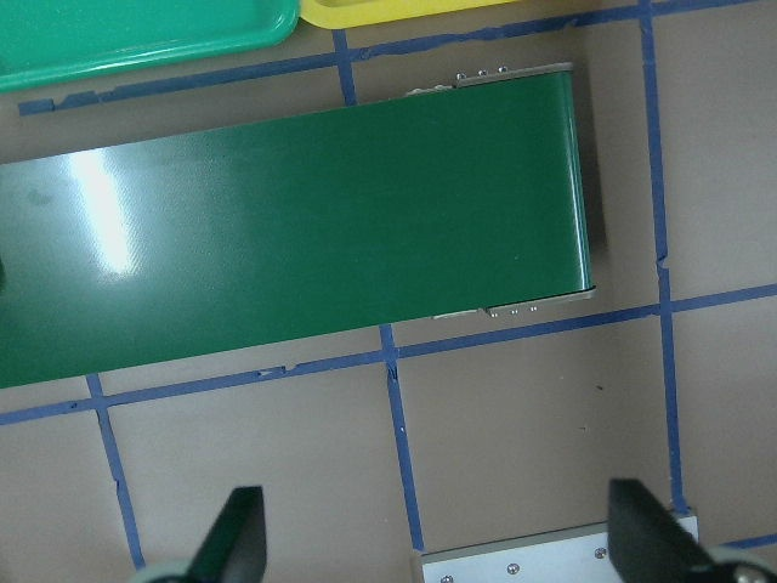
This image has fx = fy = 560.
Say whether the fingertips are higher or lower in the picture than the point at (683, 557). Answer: higher
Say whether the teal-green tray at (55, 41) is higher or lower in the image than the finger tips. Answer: higher
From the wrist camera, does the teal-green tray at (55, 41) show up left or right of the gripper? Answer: left
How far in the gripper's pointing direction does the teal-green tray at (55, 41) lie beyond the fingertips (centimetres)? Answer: 28.0
